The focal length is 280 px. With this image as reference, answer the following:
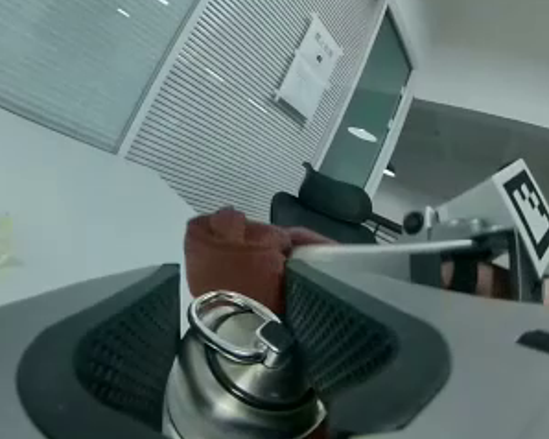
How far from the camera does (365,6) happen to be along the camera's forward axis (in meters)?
1.338

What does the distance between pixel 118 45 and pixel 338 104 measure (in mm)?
1241

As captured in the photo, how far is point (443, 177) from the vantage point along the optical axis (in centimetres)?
364.2

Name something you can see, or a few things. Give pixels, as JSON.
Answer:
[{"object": "small steel bottle", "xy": [229, 412]}]

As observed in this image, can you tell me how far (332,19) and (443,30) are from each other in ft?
6.017

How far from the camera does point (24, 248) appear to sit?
0.732 ft

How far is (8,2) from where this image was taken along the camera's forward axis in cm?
35.2

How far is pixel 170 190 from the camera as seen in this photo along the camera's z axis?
29.63 inches

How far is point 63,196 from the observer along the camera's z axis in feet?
1.180

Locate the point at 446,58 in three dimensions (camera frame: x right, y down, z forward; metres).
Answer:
(1.668, -1.362, 2.126)

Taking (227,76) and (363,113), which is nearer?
(227,76)

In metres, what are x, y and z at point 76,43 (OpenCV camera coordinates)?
(-0.543, -0.454, 0.534)

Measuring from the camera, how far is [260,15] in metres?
0.896

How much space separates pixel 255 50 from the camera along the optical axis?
3.146 ft

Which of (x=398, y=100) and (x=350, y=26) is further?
(x=398, y=100)

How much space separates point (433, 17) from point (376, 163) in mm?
1549

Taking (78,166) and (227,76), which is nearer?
(78,166)

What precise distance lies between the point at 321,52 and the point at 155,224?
1.179 m
